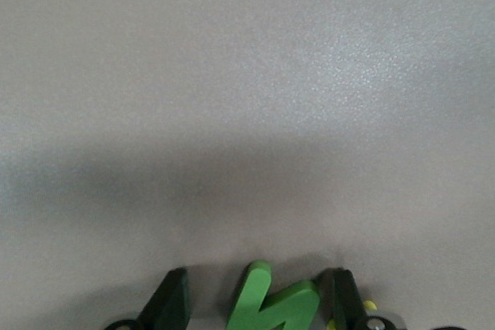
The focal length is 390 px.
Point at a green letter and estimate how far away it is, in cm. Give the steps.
Pixel: (288, 311)
Edge pixels: (237, 298), (308, 327)
Size in pixels = sqrt((308 - 237)^2 + (327 - 298)^2) = 77 px
True size: about 3.0 cm
Depth = focal length * true size / size in pixels = 390 * 3.0 / 77 = 15.2 cm
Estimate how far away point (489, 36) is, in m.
0.15
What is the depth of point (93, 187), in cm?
14.6
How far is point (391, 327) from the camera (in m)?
0.11
